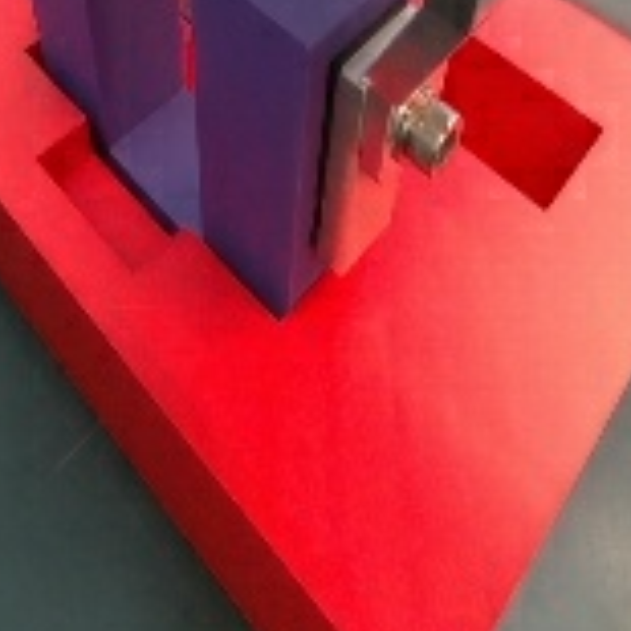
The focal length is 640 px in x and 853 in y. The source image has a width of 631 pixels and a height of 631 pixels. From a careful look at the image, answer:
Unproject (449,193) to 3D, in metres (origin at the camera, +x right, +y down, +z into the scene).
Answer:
(0.034, -0.024, 0.168)

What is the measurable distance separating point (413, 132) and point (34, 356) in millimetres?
138

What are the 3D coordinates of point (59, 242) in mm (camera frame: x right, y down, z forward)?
(-62, -13, 149)

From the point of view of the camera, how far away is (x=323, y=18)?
107 mm

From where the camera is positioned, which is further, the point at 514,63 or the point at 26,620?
the point at 514,63

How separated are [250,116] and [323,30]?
0.072 feet

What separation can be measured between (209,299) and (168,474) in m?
0.034

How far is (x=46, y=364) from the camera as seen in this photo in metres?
0.193

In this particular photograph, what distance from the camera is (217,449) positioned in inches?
5.10

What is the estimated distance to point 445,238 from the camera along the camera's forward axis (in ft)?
0.529

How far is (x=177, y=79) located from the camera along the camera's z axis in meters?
0.189

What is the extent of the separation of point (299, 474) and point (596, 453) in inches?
4.43

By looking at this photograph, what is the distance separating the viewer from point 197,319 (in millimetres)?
143

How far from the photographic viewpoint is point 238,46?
11.5cm

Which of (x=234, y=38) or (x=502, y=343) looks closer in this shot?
(x=234, y=38)

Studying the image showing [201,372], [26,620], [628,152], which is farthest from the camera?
[628,152]

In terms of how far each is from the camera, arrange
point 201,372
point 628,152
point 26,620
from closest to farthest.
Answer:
point 201,372 < point 26,620 < point 628,152

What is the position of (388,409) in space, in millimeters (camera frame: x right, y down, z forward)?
(15, 15, 138)

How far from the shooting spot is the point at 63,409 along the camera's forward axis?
0.186 meters

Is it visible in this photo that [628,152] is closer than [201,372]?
No

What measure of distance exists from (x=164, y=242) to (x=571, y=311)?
10.1 cm

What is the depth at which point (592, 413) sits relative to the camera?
143mm

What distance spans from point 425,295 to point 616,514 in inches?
3.36
